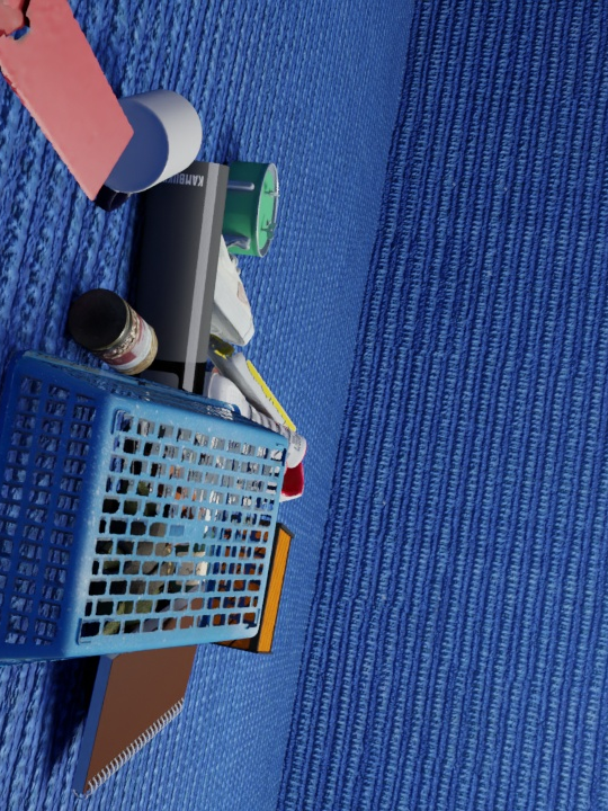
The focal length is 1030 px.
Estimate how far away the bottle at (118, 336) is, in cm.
95.4
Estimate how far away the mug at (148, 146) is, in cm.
92.6
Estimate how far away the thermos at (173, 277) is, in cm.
107.4
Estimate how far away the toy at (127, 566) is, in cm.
106.7
